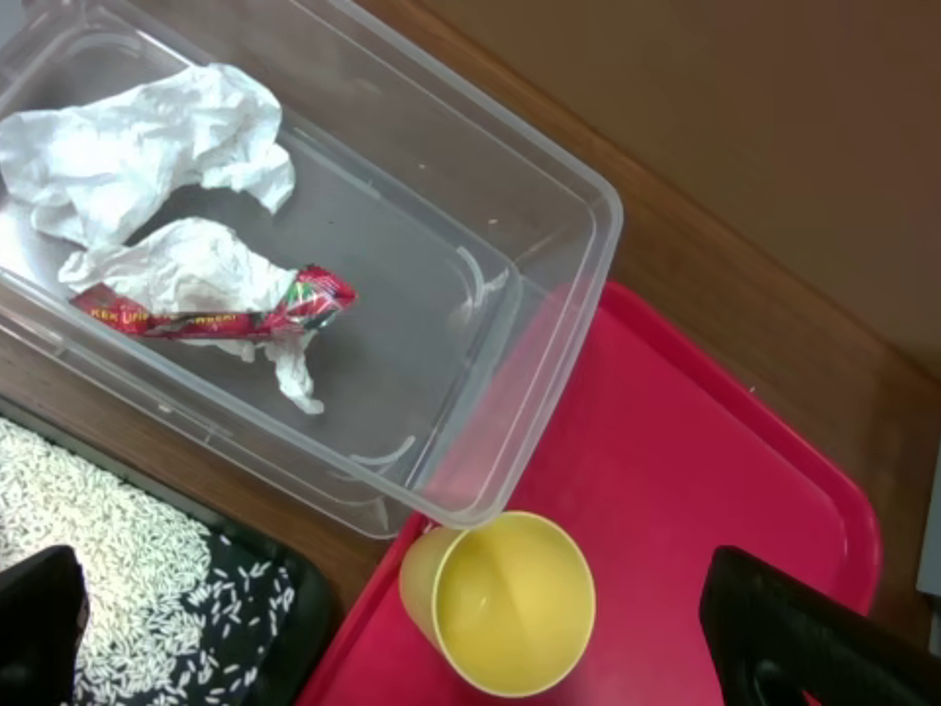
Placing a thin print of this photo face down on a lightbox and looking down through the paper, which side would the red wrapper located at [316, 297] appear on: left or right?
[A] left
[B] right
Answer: [B]
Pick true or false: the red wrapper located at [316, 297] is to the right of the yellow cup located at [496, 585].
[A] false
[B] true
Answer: [A]
